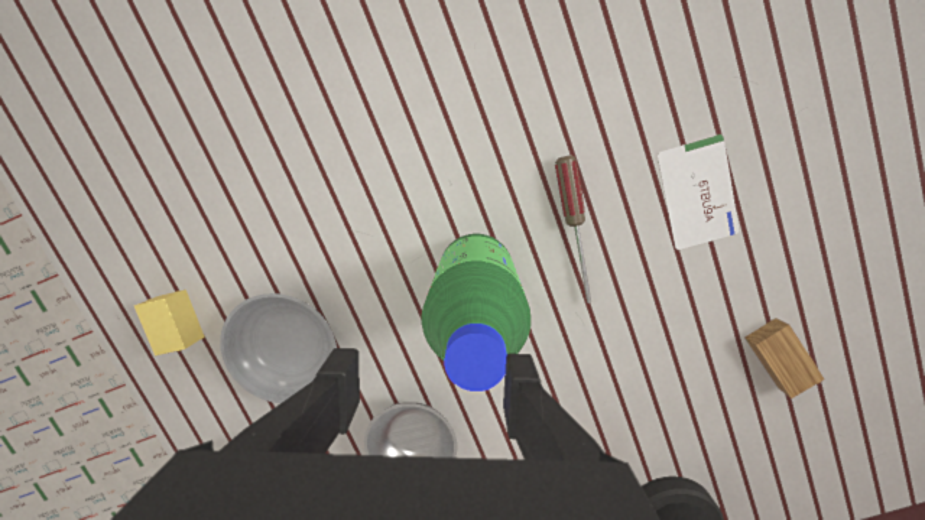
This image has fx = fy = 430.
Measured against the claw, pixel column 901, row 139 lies right.
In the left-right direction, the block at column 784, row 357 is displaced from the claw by 29.3 cm right.
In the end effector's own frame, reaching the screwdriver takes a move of 10.3 cm right, 4.7 cm up and 20.0 cm forward.
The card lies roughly 30.6 cm from the fingertips.
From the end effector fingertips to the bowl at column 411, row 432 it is 28.1 cm.
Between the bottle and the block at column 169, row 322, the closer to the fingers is the bottle.
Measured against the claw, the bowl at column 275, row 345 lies left.
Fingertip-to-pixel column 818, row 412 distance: 43.1 cm.
